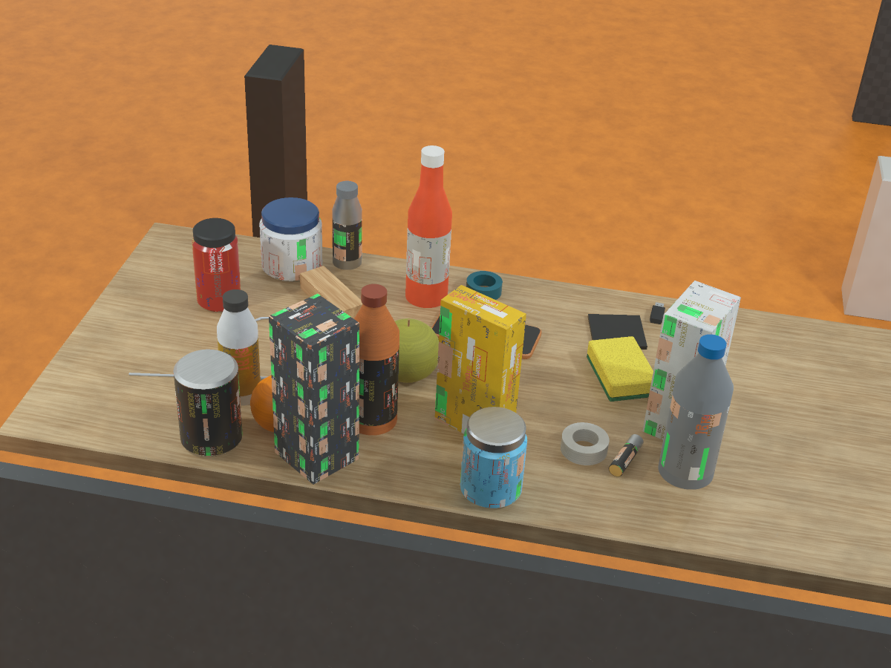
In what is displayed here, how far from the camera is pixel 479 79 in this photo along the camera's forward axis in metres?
4.347

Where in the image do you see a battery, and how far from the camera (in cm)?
(626, 455), 150.8 cm

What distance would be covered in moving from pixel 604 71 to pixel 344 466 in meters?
3.219

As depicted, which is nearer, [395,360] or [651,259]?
[395,360]

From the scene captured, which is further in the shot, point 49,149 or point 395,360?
point 49,149

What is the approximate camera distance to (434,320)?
5.724 ft

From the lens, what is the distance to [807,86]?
14.516 ft

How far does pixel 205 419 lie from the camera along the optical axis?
1461mm

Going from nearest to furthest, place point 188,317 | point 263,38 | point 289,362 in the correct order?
point 289,362 → point 188,317 → point 263,38

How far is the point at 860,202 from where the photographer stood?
3772mm

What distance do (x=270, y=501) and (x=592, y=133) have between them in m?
1.925

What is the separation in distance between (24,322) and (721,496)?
212.6 cm

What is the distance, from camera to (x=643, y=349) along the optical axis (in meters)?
1.712

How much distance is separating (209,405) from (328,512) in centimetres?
120.5

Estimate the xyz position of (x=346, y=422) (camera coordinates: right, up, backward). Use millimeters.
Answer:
(-114, -102, -1456)

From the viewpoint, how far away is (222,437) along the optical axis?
4.868ft

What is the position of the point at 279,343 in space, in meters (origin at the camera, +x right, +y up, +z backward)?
(-0.184, -0.010, -1.397)

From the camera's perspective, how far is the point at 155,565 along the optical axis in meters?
1.212
